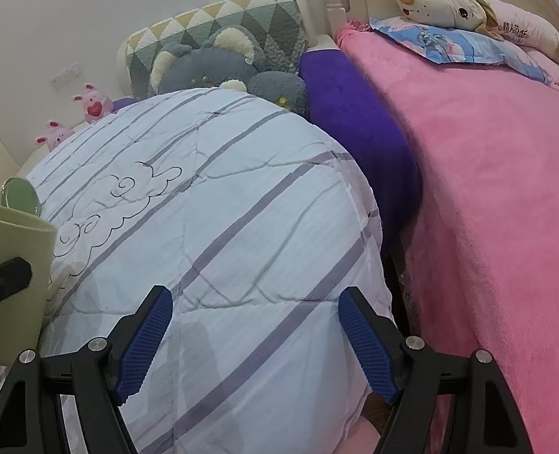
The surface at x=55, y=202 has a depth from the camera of 8.8 in.
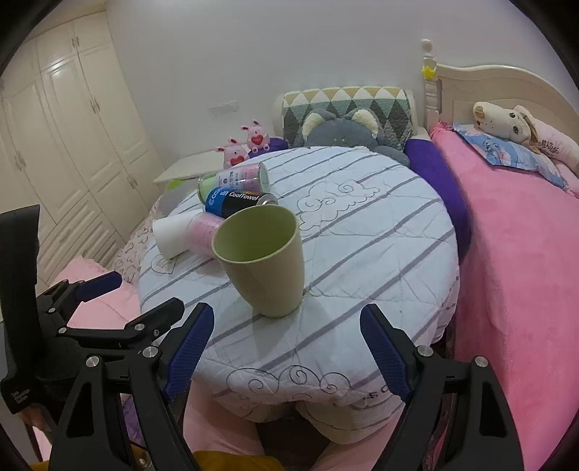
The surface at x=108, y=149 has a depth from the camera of 50.0 in.
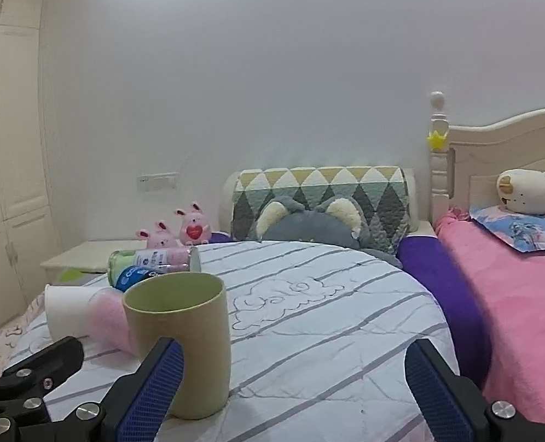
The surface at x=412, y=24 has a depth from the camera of 43.6 in.
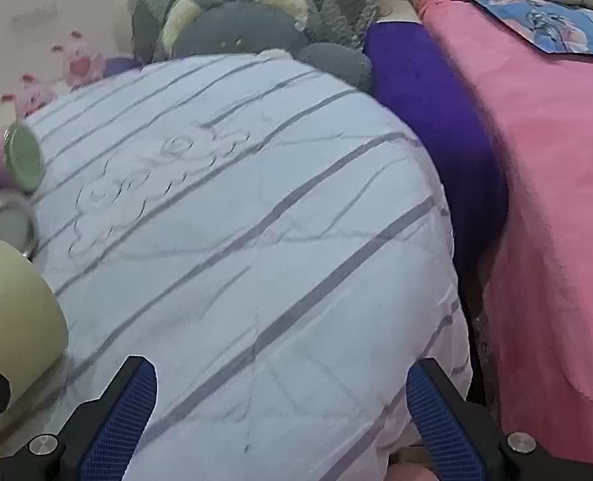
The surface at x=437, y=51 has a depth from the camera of 28.0 in.
